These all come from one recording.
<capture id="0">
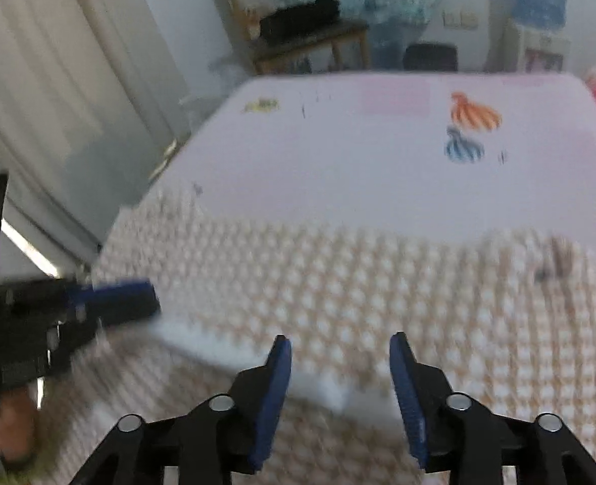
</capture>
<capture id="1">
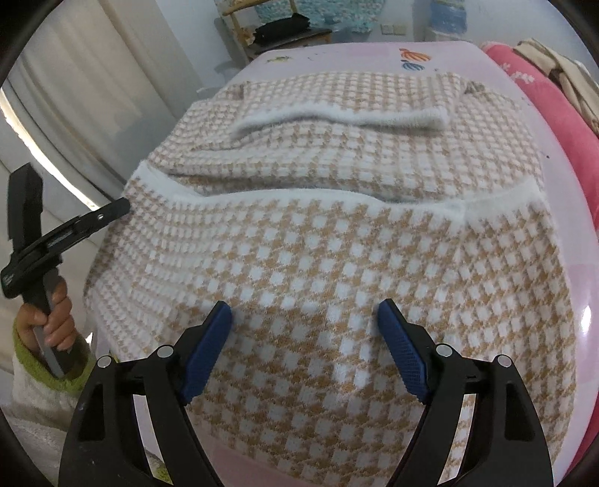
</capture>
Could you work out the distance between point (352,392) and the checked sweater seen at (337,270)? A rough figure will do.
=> 6 cm.
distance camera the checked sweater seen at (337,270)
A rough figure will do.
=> 12 cm.
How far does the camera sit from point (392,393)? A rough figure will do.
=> 9 cm.
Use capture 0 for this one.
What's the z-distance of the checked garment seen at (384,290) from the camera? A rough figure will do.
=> 17 cm.
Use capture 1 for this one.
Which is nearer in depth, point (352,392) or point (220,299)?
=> Point (352,392).
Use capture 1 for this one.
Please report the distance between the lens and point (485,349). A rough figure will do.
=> 9 cm.
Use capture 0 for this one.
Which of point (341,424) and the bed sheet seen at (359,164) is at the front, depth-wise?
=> Point (341,424).
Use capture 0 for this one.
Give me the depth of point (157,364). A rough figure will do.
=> 19 cm.
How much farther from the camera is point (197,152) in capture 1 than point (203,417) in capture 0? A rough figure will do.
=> 14 cm.
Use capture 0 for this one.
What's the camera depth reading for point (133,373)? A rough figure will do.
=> 19 cm.
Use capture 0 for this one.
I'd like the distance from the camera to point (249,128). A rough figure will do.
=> 41 cm.
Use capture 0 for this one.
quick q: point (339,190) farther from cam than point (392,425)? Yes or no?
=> Yes.
